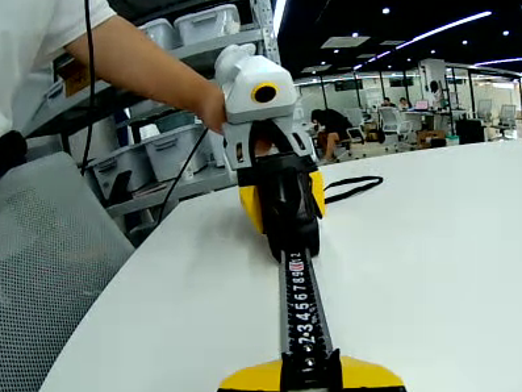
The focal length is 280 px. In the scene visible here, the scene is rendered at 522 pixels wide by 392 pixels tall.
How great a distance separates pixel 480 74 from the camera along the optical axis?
4342mm

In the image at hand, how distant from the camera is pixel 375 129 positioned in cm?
490.7

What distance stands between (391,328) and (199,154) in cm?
132.8

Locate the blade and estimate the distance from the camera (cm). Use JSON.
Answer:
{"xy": [298, 306], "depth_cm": 15.2}

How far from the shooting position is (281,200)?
0.22 m

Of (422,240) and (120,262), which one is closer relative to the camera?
(422,240)

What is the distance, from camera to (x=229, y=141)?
1.003 feet

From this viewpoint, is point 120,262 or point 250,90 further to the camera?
point 120,262

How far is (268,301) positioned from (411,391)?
11.3 centimetres

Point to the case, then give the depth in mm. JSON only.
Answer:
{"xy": [286, 204], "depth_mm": 218}

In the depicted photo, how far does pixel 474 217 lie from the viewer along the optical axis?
21.4 cm

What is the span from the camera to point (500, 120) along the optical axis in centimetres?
387.5

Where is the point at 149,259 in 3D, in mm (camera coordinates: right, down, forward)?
(-139, 73, 315)

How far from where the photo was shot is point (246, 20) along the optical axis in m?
3.41

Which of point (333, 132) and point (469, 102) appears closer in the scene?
point (333, 132)

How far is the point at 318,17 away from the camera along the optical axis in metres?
3.99

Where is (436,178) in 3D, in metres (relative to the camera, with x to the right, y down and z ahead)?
(0.260, -0.033, 0.357)

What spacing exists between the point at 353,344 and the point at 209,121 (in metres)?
0.31

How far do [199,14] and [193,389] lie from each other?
1388 millimetres
